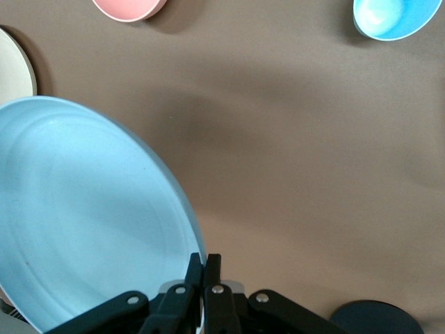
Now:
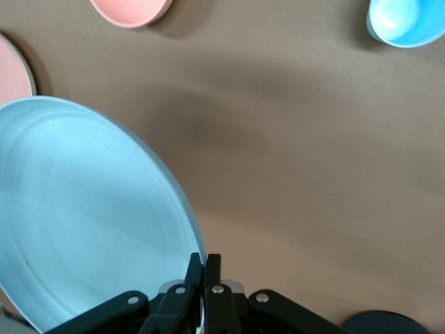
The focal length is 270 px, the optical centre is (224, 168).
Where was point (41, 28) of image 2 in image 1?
[42, 23]
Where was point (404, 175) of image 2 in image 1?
[391, 166]
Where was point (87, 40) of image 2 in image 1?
[87, 35]
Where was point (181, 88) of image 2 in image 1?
[177, 82]
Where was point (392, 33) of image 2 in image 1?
[377, 28]
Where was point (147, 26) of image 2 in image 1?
[144, 21]
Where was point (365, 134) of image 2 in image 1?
[353, 127]
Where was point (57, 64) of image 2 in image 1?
[57, 58]
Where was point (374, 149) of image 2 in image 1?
[362, 141]
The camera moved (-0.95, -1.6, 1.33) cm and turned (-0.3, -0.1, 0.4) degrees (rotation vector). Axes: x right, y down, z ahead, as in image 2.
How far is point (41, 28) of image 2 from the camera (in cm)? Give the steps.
In image 1: (42, 23)
Lens distortion: small
Without the rotation = (42, 23) rotated by (0.3, 0.1, -0.4) degrees = (41, 23)
Parallax in y = 23 - 28 = -5 px, too small to triangulate
Depth by eye ≈ 46.1 cm
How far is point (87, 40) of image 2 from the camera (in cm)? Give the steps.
In image 1: (87, 35)
Lens distortion: small
Without the rotation = (87, 35) rotated by (0.3, 0.1, -0.4) degrees = (86, 34)
Parallax in y = 34 - 40 = -6 px, too small to triangulate
Depth by eye ≈ 44.4 cm
